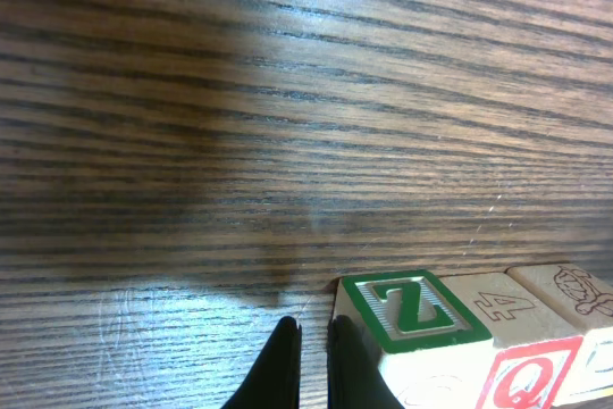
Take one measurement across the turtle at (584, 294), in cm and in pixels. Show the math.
Physical span ~ 2.0 cm
Endpoints: (558, 273), (612, 316)
Apparent span = sqrt((612 - 558)**2 + (316 - 273)**2) = 69 px
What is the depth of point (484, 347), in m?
0.088
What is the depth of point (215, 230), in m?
0.090
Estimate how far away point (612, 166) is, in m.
0.117
